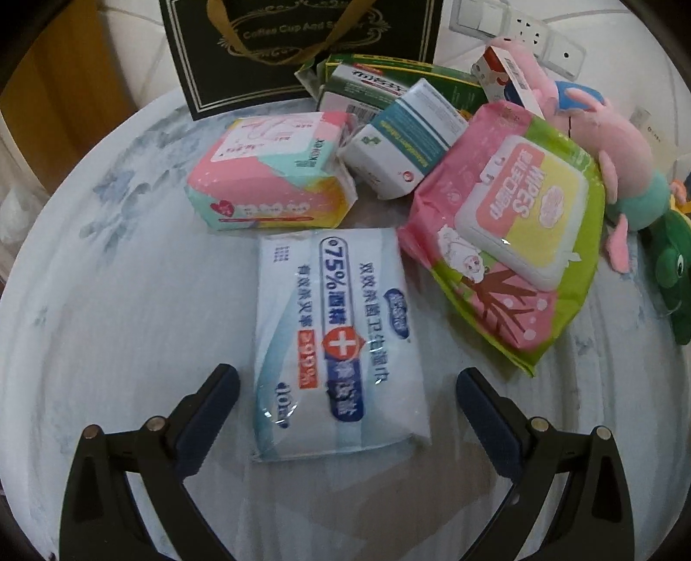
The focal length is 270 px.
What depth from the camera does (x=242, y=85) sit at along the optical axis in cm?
21.3

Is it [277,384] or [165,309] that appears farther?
[165,309]

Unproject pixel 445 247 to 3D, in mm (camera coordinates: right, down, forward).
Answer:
(44, -15, 112)

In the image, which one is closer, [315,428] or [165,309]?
[315,428]

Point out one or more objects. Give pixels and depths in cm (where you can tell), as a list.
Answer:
- round table [129, 302]: 12.6 cm
- black gift bag [299, 46]

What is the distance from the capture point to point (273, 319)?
103 mm

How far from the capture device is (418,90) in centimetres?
10.6

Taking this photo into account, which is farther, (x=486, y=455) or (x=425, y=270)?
(x=425, y=270)

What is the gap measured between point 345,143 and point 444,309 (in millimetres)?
95

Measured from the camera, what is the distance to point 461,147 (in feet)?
0.400

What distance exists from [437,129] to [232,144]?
10.7cm

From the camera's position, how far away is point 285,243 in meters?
0.121

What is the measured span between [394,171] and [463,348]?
0.089 meters

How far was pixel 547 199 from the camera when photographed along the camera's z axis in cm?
11.0

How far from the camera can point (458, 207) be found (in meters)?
0.117

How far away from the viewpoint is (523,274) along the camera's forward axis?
105 millimetres

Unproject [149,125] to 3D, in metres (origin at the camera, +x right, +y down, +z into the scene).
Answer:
(-0.278, -0.225, 0.253)

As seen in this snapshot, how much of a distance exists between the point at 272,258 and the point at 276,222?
0.028 m
